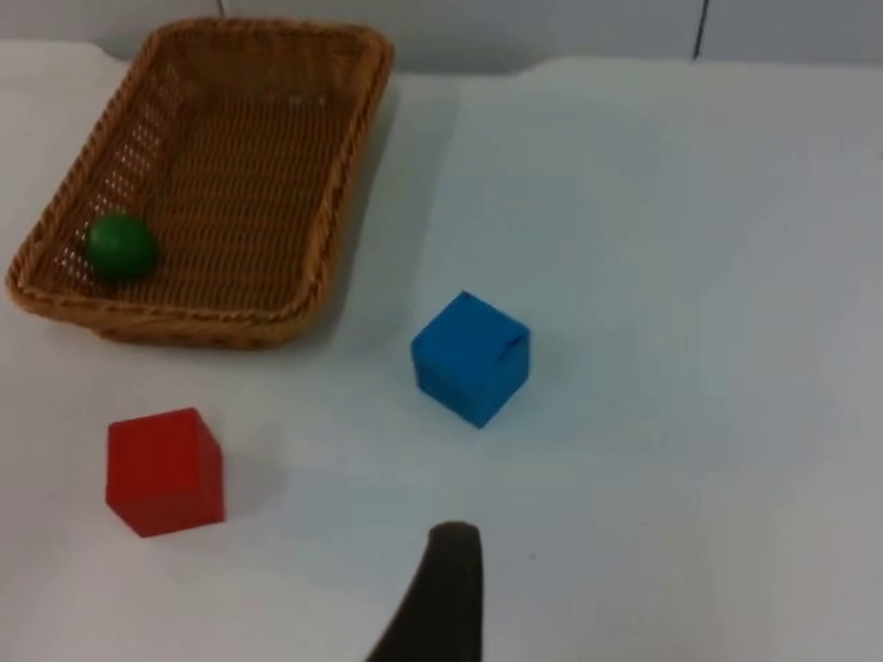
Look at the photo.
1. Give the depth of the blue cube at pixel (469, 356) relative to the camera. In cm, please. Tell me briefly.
The depth of the blue cube at pixel (469, 356) is 46.3 cm.
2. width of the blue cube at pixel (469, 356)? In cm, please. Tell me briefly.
The width of the blue cube at pixel (469, 356) is 6.9 cm.
